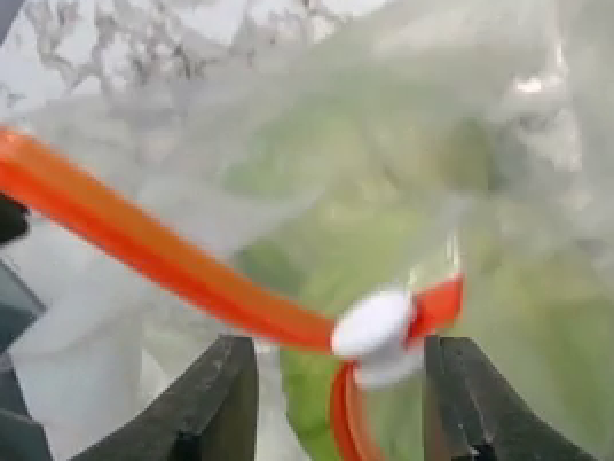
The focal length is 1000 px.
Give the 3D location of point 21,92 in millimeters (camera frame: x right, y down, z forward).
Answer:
(-176, -86, 635)

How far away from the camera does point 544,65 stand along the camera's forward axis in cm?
37.5

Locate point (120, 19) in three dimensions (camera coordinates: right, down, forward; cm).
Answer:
(-10.7, -12.2, 58.6)

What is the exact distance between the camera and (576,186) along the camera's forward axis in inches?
14.00

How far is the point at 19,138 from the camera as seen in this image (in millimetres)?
193

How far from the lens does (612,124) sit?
352 mm

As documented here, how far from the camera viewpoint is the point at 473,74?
0.39 meters

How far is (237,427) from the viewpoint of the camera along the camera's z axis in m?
0.14

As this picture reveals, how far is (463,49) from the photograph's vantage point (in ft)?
1.32

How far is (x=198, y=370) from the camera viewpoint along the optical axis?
13.2cm

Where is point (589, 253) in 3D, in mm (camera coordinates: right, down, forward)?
(102, 8, 348)

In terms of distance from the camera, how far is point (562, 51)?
0.37m
